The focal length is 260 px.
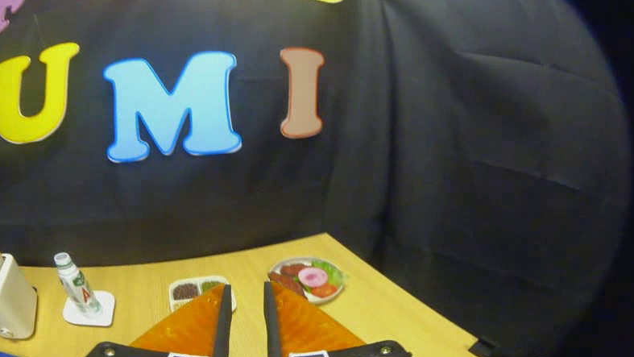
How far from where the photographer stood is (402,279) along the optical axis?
96.5cm

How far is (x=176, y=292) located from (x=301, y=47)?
876 millimetres

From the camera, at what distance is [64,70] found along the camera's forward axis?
0.335m

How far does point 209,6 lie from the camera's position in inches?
20.15

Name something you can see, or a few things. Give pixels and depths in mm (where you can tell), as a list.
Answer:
- clear bottle (77, 284)
- light wooden table (372, 309): 581 mm

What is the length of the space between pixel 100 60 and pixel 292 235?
87.6 centimetres

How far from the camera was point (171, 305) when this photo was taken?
46.7 cm

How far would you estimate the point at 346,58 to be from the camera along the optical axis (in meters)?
0.822

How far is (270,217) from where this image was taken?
82.7 centimetres

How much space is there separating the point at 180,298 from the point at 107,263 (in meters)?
0.289

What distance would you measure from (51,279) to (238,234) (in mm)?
620

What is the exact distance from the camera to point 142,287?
1.658 ft

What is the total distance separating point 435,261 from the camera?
866mm

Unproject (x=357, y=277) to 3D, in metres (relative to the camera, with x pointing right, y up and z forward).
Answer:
(0.137, -0.337, 0.727)

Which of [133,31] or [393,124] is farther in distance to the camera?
[393,124]

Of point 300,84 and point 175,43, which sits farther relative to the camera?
point 300,84

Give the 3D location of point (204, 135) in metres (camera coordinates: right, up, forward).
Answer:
(-0.286, 0.128, 0.615)

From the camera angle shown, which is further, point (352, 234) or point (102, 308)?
point (352, 234)
